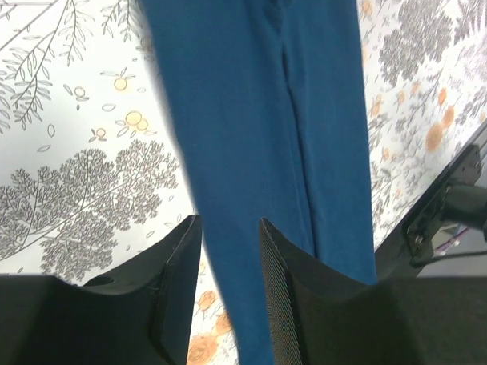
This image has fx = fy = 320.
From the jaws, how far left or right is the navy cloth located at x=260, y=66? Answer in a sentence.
The TCP must translate sideways to align with the navy cloth located at x=260, y=66, by 26 mm right.
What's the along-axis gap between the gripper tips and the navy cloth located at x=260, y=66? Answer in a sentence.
The gripper's remaining advance to be level with the navy cloth located at x=260, y=66 is 159 mm.
